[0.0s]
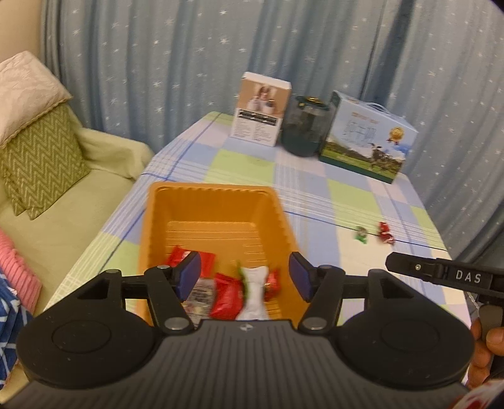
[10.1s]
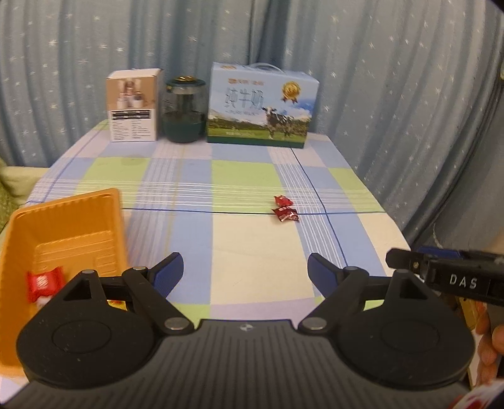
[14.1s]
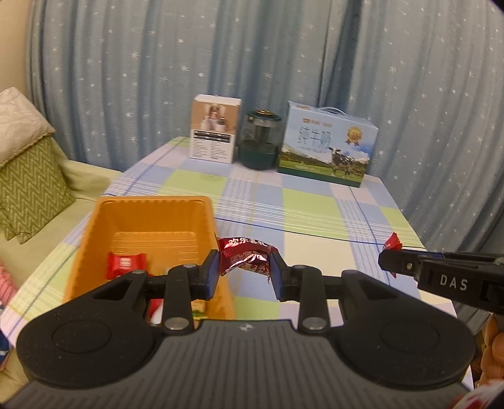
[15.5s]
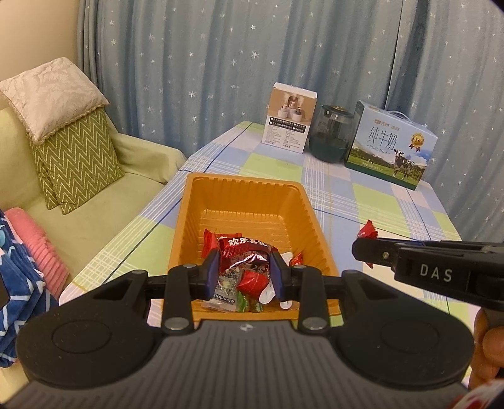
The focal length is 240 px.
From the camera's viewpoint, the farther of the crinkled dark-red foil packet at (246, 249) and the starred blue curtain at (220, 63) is the starred blue curtain.
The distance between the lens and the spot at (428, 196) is 63.5 cm.
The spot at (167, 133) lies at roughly 113.8 cm from the camera.
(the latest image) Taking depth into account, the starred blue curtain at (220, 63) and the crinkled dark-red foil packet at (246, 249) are 89.8 cm apart.
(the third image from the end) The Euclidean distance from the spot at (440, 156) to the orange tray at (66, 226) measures 138.7 cm.
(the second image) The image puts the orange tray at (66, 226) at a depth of 30.3 cm.
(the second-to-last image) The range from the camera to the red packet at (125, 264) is 31.5 cm.
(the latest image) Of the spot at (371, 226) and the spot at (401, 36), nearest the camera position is the spot at (371, 226).
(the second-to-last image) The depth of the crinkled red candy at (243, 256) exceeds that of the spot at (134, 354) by 11.0 cm.
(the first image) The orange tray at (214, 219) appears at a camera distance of 41.3 cm.
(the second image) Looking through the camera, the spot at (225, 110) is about 56.4 cm away.
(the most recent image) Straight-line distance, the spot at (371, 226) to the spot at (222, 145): 55.2 cm.
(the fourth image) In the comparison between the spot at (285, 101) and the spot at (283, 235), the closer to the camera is the spot at (283, 235).
